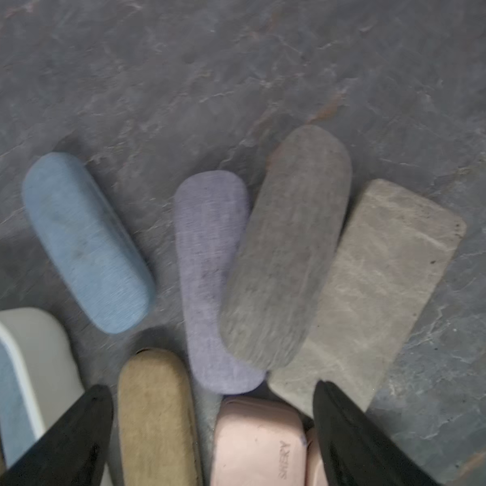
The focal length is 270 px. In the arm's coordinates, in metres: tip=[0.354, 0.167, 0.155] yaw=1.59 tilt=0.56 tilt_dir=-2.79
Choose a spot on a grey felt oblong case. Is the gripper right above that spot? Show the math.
Grey felt oblong case: at (294, 227)
Spot straight below the gripper: (239, 339)
Gap right in the image ~ 0.034 m
Gap up in the image ~ 0.064 m
Image right, in the arm's axes = (cos(yaw), sin(yaw)) = (cos(1.59), sin(1.59)) = (-0.019, 1.000)
Image up, in the arm's axes = (-sin(yaw), cos(yaw)) = (-1.000, -0.019)
Move = gap right * image right + gap up * image up = 0.034 * (-0.019, 1.000) + 0.064 * (-1.000, -0.019) = (-0.065, 0.033) m
Target = tip + move = (0.354, 0.167) + (-0.065, 0.033) = (0.289, 0.200) m
Length of the move = sqrt((-0.065)**2 + 0.033**2) = 0.073 m
Lined up (within 0.02 m)? 0.073 >= 0.02, so no
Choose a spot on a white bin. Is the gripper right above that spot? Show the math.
White bin: at (27, 329)
Spot straight below the gripper: (239, 339)
Gap right in the image ~ -0.170 m
Gap up in the image ~ -0.007 m (measured in the arm's xy plane; from this camera angle, the point appears above the landing spot)
Image right, in the arm's axes = (cos(yaw), sin(yaw)) = (cos(1.59), sin(1.59)) = (-0.019, 1.000)
Image up, in the arm's axes = (-sin(yaw), cos(yaw)) = (-1.000, -0.019)
Move = gap right * image right + gap up * image up = -0.170 * (-0.019, 1.000) + (-0.007) * (-1.000, -0.019) = (0.010, -0.170) m
Target = tip + move = (0.354, 0.167) + (0.010, -0.170) = (0.364, -0.003) m
Length of the move = sqrt(0.010**2 + (-0.170)**2) = 0.170 m
Lined up (within 0.02 m)? 0.170 >= 0.02, so no
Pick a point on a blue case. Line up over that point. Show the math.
Blue case: at (84, 237)
Spot straight below the gripper: (239, 339)
Gap right in the image ~ -0.130 m
Gap up in the image ~ 0.063 m
Image right, in the arm's axes = (cos(yaw), sin(yaw)) = (cos(1.59), sin(1.59)) = (-0.019, 1.000)
Image up, in the arm's axes = (-sin(yaw), cos(yaw)) = (-1.000, -0.019)
Move = gap right * image right + gap up * image up = -0.130 * (-0.019, 1.000) + 0.063 * (-1.000, -0.019) = (-0.061, -0.131) m
Target = tip + move = (0.354, 0.167) + (-0.061, -0.131) = (0.293, 0.036) m
Length of the move = sqrt((-0.061)**2 + (-0.131)**2) = 0.145 m
Already lined up (within 0.02 m)? 0.145 >= 0.02, so no
